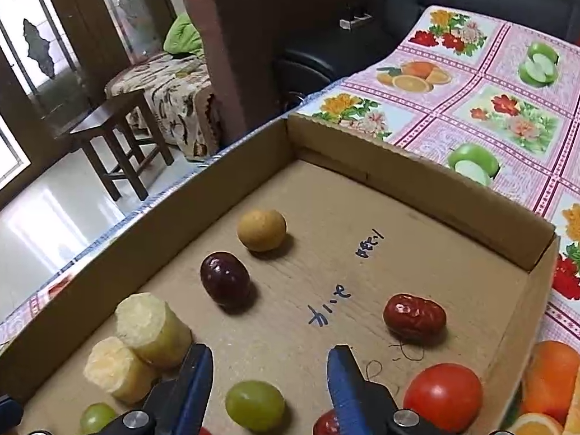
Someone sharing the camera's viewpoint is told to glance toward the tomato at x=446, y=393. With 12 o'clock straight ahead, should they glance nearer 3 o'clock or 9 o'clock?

3 o'clock

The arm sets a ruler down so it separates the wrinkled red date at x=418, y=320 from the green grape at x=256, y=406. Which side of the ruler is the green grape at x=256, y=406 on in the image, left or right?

Left

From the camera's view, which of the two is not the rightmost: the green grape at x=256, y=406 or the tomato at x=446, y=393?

The green grape

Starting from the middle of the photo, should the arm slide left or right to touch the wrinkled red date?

Right

